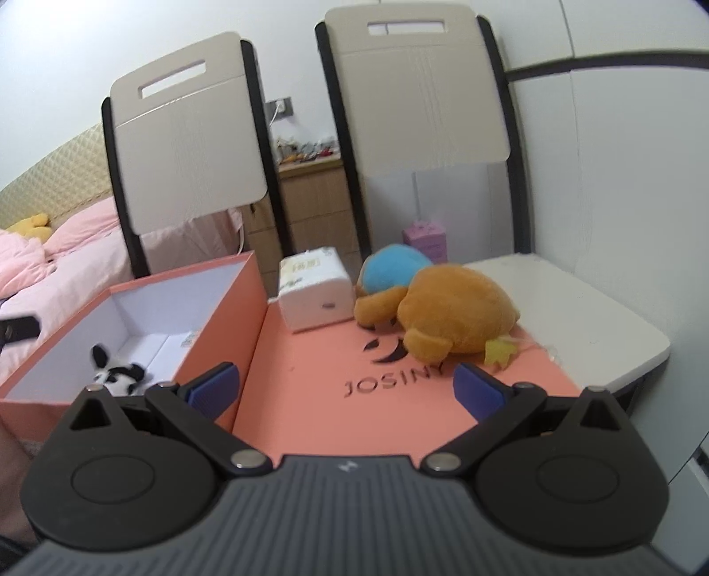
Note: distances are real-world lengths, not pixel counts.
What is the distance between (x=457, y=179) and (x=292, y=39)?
3.093 feet

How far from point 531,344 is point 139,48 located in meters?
1.795

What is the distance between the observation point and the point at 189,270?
0.487 metres

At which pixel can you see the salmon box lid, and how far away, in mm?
(309, 380), 315 mm

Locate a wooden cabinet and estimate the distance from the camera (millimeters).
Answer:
(309, 212), 1019 millimeters

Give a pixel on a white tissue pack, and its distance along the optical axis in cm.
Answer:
(314, 292), 38.3 cm

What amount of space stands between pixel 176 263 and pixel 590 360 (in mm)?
842

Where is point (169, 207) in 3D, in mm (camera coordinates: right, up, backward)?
(-327, 146, -541)

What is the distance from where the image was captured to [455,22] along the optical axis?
44.7 centimetres

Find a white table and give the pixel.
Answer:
(589, 319)

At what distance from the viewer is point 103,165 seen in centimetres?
112.3

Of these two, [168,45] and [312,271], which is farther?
[168,45]

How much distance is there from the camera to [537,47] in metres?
0.375

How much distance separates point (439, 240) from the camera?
120.6 centimetres

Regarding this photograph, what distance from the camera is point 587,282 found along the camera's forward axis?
16.92 inches

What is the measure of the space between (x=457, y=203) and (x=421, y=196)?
44.9 centimetres

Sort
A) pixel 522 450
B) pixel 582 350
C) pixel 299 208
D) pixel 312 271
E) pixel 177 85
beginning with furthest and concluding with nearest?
pixel 299 208
pixel 177 85
pixel 312 271
pixel 582 350
pixel 522 450

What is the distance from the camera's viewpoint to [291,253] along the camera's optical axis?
57.0cm

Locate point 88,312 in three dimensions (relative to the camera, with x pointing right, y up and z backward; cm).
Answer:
(-42.4, -4.3, -42.4)

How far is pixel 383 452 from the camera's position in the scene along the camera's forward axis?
0.220 metres

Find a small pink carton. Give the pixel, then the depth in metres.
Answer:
(425, 234), 1.217 metres

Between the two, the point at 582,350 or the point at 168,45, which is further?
the point at 168,45
